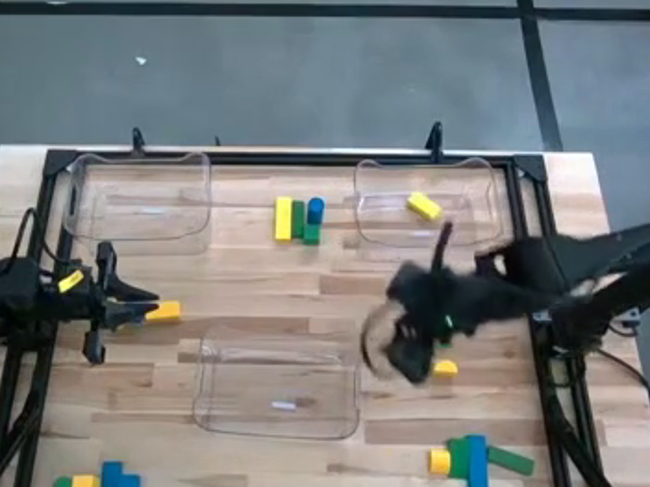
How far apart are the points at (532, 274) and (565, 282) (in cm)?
3.3
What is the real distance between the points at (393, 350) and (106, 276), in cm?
45.0
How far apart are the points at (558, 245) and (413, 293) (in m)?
0.160
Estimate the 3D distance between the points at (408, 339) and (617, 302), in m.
0.339
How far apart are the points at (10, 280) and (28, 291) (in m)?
0.028
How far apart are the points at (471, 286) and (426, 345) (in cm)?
14.0
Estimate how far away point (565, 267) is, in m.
0.617
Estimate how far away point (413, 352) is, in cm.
70.8
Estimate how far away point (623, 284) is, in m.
0.814
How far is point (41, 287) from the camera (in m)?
0.835
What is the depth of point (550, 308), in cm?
61.6
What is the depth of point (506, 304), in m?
0.628
